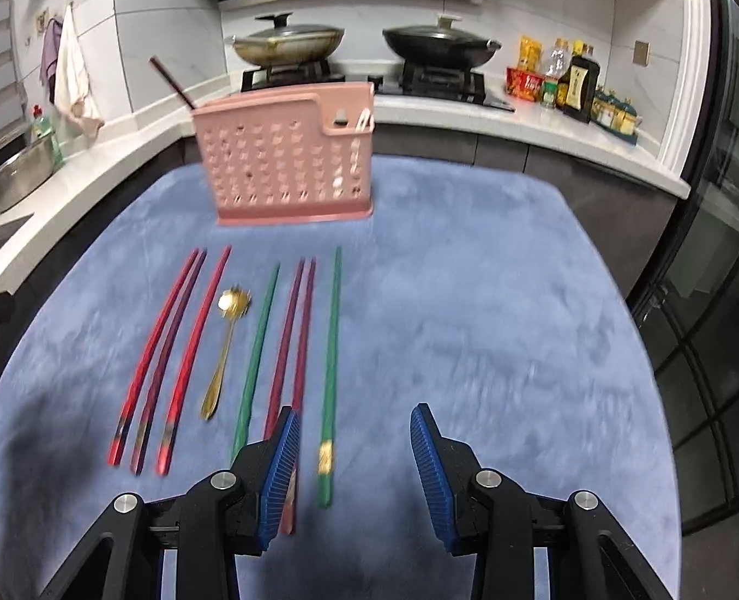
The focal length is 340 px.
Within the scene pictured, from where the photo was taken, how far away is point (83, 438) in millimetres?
179

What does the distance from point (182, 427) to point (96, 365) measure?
126mm

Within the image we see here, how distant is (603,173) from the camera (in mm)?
632

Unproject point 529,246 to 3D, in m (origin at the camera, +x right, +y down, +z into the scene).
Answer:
(0.181, -0.064, 0.351)

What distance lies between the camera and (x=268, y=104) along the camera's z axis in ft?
0.886

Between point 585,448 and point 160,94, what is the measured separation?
43.99 inches

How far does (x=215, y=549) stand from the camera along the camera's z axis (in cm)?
4.8

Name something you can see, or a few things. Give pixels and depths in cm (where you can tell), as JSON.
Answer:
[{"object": "glass door", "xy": [723, 321]}, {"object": "pink perforated utensil holder", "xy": [292, 163], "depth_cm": 32.0}, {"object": "gold spoon", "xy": [234, 303], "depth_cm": 26.3}, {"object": "blue mat", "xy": [461, 321], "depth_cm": 27.1}]

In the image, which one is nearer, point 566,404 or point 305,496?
point 305,496

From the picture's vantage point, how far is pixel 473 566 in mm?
140

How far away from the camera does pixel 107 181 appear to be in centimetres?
44.3

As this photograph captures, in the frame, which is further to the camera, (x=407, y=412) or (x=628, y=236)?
(x=628, y=236)

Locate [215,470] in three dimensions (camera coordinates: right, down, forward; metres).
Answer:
(-0.098, 0.107, 0.179)

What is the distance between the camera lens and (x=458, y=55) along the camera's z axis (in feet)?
2.202

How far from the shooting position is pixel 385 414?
0.212 m

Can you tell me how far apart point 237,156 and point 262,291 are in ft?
0.492

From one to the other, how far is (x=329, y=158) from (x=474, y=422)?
27.4cm

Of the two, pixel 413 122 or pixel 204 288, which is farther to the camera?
pixel 413 122
